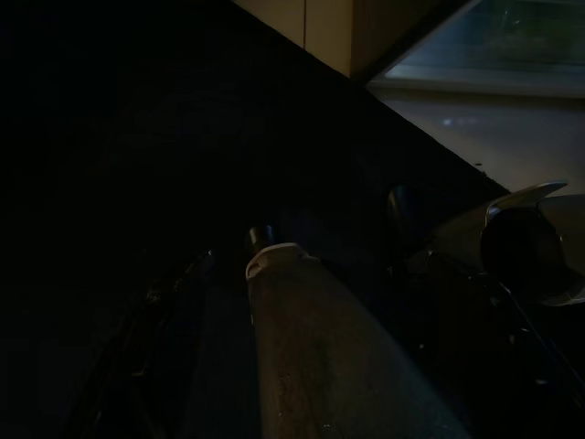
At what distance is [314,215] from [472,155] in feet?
1.177

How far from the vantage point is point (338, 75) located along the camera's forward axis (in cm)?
66.2

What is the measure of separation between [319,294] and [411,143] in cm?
56.5

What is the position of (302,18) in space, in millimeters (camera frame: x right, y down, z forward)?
(9, -365, 668)

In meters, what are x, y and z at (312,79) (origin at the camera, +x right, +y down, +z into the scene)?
(0.027, -0.253, 0.663)

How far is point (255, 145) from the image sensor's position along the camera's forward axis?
64.7 centimetres

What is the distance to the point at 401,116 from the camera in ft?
2.233

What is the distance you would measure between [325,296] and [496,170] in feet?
2.317

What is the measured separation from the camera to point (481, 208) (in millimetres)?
371

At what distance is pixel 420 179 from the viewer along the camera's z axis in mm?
677

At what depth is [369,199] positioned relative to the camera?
2.175ft

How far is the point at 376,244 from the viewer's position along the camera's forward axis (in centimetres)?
65.6

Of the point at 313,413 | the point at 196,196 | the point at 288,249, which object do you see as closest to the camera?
the point at 313,413

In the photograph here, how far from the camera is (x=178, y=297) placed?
3.48 inches

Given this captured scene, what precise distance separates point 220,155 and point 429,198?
15.02 inches

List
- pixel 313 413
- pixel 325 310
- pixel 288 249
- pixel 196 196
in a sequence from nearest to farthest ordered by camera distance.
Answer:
pixel 313 413 < pixel 325 310 < pixel 288 249 < pixel 196 196

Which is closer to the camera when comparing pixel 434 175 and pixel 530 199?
pixel 530 199

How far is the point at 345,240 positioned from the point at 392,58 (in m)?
0.300

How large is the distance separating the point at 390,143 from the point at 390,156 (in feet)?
0.082

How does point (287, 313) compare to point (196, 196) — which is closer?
point (287, 313)

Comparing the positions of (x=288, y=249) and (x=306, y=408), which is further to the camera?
(x=288, y=249)

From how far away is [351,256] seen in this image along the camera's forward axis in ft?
2.133

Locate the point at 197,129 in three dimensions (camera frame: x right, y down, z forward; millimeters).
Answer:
(-169, -156, 633)
